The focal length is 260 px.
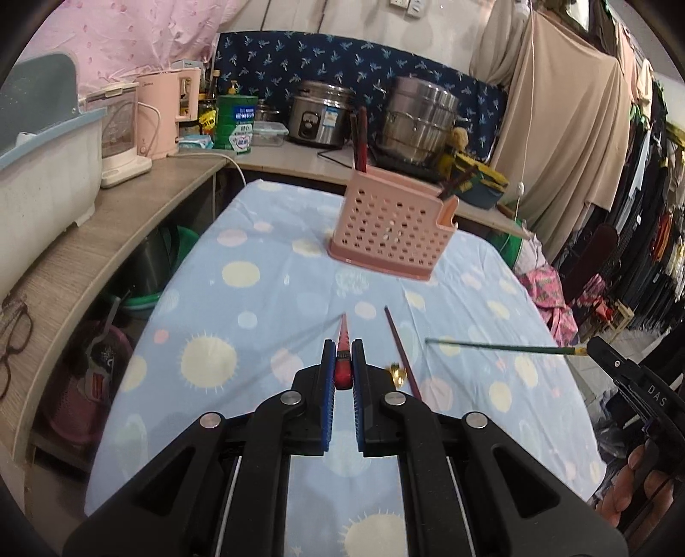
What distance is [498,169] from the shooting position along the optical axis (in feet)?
3.541

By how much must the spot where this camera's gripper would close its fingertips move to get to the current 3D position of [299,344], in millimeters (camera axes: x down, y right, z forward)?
(38, -49, 152)

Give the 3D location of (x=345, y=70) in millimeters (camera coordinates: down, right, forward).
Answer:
(-930, 11, 913)

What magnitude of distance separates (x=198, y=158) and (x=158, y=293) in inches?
13.50

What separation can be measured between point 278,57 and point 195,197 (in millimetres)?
808

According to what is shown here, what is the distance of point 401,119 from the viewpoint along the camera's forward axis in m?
0.777

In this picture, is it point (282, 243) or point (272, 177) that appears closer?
point (282, 243)

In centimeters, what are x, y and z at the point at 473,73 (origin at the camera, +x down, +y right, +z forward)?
(-107.8, 69.0, 94.9)

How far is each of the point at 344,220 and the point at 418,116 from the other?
651 mm

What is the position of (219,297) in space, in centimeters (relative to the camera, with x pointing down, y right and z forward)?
(2.4, -15.1, 29.8)

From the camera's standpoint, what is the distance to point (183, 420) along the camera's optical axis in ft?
0.589

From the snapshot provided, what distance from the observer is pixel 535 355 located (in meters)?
0.361

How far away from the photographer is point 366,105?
41.00 inches

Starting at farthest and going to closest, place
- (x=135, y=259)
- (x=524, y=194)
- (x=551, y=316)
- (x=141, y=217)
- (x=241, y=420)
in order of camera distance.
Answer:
(x=524, y=194) > (x=551, y=316) > (x=135, y=259) > (x=141, y=217) > (x=241, y=420)

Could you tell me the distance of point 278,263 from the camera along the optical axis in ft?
1.225

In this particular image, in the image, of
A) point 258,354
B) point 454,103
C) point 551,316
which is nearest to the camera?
point 258,354

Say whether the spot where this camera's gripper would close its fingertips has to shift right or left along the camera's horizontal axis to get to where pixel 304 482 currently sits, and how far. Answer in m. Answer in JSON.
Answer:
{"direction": "left", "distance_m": 0.033}

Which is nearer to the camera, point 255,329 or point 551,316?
point 255,329

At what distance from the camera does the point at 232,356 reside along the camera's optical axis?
0.246 metres

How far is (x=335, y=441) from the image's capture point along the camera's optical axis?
20.9 centimetres

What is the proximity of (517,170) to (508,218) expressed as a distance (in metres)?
0.374

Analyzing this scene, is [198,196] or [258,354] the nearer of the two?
[258,354]

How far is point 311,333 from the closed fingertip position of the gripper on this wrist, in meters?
0.174

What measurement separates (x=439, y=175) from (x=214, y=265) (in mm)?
870

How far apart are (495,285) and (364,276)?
31.0cm

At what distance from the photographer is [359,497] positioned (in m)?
0.169

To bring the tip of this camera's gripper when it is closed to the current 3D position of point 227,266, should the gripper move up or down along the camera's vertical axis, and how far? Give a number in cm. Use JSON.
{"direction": "up", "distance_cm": 5.0}
